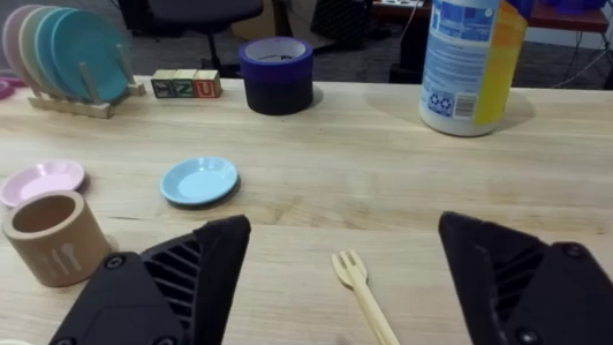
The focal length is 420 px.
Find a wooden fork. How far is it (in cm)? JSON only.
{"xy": [350, 270], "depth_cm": 35.6}
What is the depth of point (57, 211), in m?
0.356
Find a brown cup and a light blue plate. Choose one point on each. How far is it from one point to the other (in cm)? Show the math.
Brown cup: at (53, 233), depth ≈ 31.9 cm
Light blue plate: at (202, 179), depth ≈ 45.3 cm
Gap across the image ≈ 8.2 cm
Depth gap = 45.3 − 31.9 = 13.4 cm
Straight-line distance = √(gap across the image² + depth gap²) = √(8.2² + 13.4²) = 15.7 cm
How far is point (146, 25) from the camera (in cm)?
306.4
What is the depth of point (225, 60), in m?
2.726
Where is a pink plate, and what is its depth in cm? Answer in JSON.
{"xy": [55, 174], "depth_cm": 45.9}
